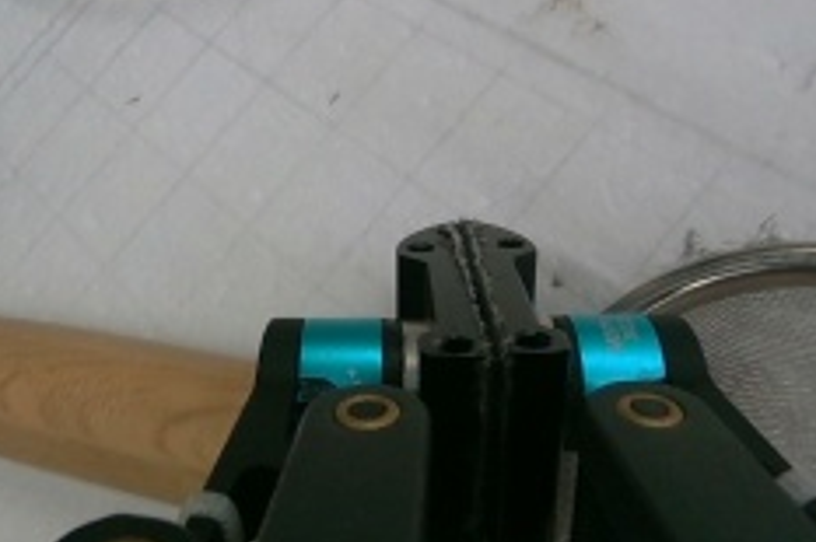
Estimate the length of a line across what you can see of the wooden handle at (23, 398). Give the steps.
Actual span: about 2.3 cm
Endpoints: (10, 457), (40, 328)
Span in pixels = sqrt((40 - 10)^2 + (457 - 328)^2) = 132 px
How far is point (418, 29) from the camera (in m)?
0.14
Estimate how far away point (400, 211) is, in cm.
12.7
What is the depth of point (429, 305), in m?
0.09
